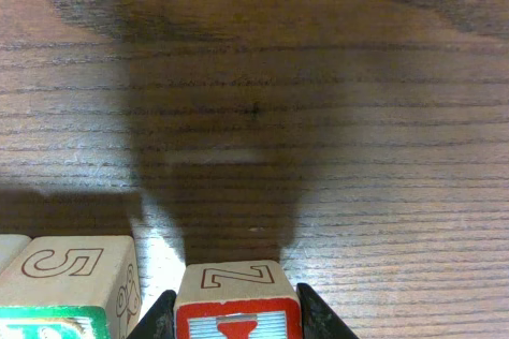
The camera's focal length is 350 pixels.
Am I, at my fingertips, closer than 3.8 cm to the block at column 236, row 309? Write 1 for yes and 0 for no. 1
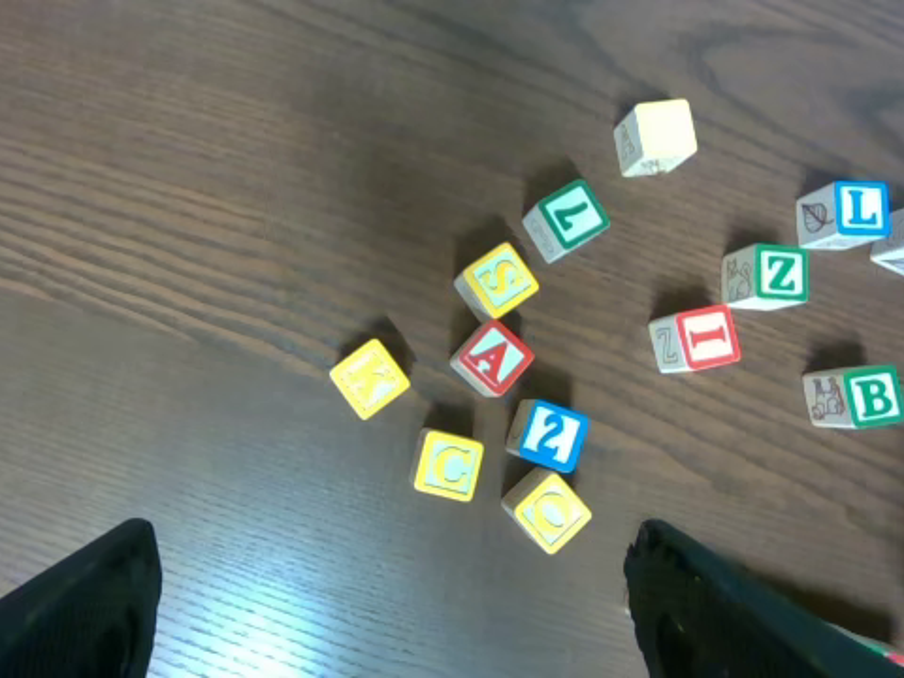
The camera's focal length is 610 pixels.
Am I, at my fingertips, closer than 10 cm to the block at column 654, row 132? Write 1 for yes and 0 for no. 0
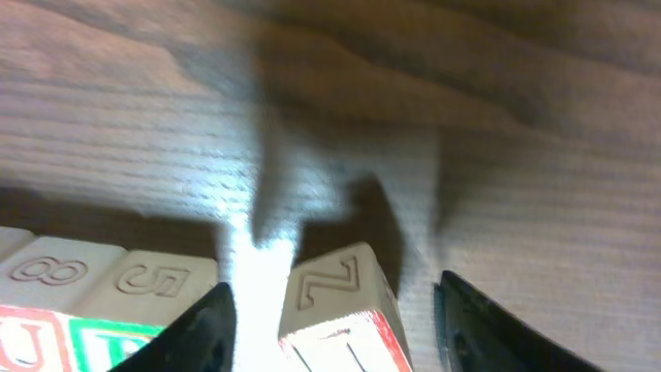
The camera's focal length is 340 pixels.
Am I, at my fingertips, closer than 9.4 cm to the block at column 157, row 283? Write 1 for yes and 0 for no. 1
